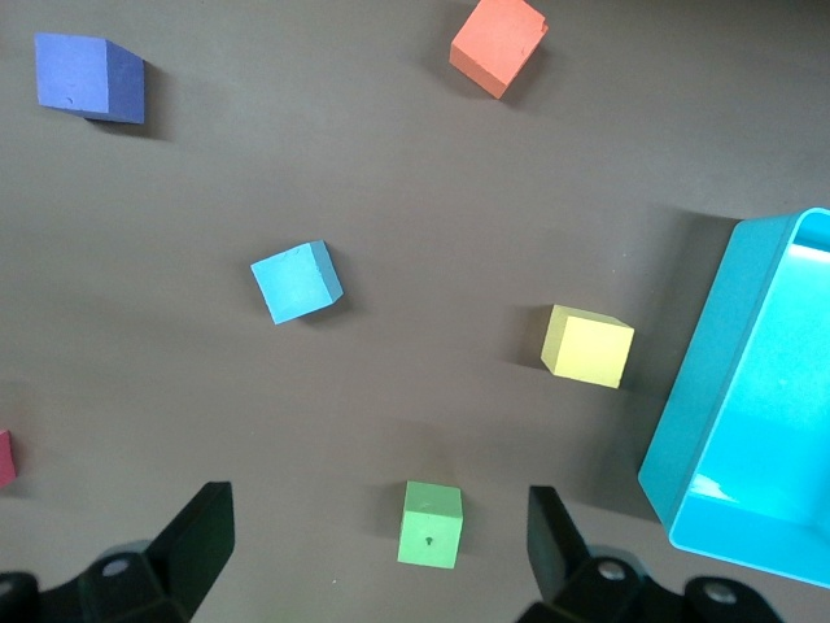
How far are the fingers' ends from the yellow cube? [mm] 344
